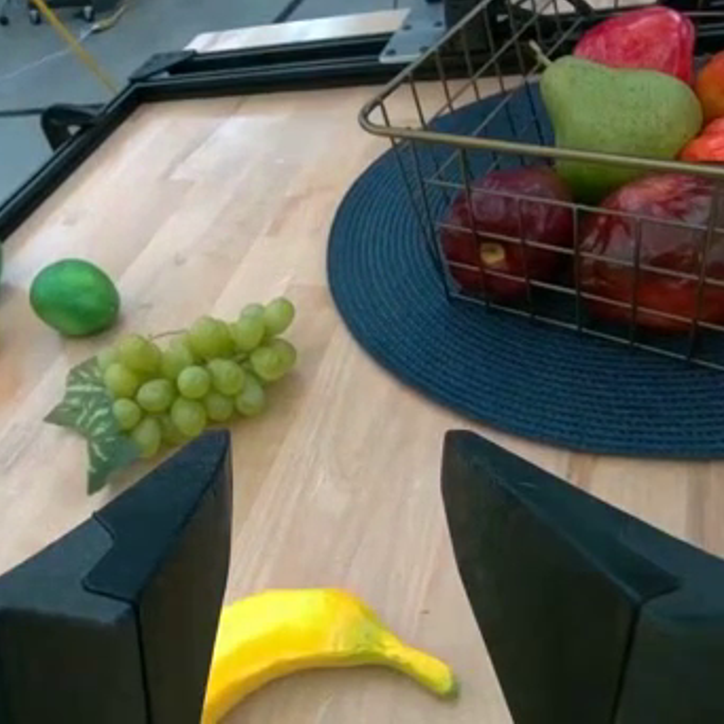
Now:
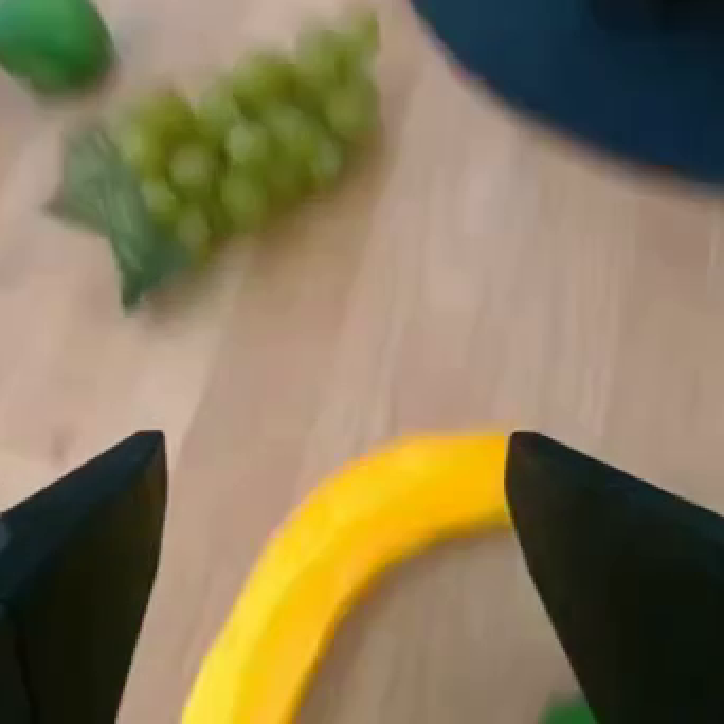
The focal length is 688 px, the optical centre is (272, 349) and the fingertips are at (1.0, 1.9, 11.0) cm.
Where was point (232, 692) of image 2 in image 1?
out of view
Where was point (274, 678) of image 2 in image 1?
out of view
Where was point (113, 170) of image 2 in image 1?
[97, 391]
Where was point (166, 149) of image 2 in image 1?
[136, 379]
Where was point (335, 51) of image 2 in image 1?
[262, 324]
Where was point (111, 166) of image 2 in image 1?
[96, 388]
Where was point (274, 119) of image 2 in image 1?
[215, 365]
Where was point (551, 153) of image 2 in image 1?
[412, 404]
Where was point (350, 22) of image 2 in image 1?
[273, 306]
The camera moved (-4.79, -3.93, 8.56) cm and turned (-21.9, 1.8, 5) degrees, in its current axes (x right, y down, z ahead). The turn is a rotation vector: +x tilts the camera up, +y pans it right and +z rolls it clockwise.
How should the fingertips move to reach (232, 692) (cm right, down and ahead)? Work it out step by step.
In image 1: out of view, so can't triangulate
Depth by eye ≈ 18.7 cm
Right of the camera = (x - centre x) × depth / focal length = (232 - 272) × 18.7 / 688 = -1.1 cm
Down from the camera = (y - centre y) × depth / focal length = (692 - 349) × 18.7 / 688 = 9.3 cm
Offset = (right, down, depth) - fingertips = (-1.1, 9.3, 18.7) - (1.0, 1.9, 11.0) = (-2.1, 7.4, 7.7) cm
Between the fingers? no
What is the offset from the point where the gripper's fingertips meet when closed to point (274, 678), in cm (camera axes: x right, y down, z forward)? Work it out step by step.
In image 1: out of view, so can't triangulate
Depth by eye ≈ 18.7 cm
Right of the camera = (x - centre x) × depth / focal length = (274 - 272) × 18.7 / 688 = 0.1 cm
Down from the camera = (y - centre y) × depth / focal length = (678 - 349) × 18.7 / 688 = 8.9 cm
Offset = (right, down, depth) - fingertips = (0.1, 8.9, 18.7) - (1.0, 1.9, 11.0) = (-0.9, 7.0, 7.7) cm
Between the fingers? no
